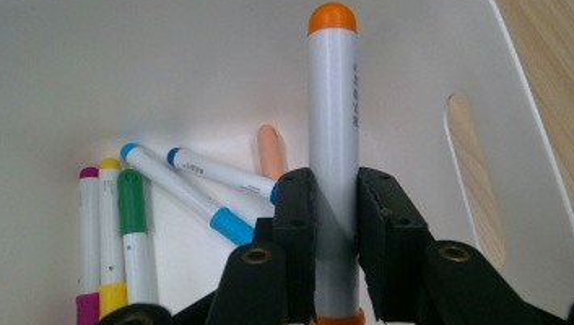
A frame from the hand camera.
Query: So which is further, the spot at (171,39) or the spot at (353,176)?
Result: the spot at (171,39)
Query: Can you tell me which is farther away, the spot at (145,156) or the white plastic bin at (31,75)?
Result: the spot at (145,156)
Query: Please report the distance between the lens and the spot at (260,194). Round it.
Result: 10 inches
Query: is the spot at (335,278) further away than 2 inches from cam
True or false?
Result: true
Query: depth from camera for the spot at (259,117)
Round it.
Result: 10 inches
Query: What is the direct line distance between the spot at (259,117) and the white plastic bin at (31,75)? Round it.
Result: 5 inches
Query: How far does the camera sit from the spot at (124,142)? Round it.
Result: 10 inches
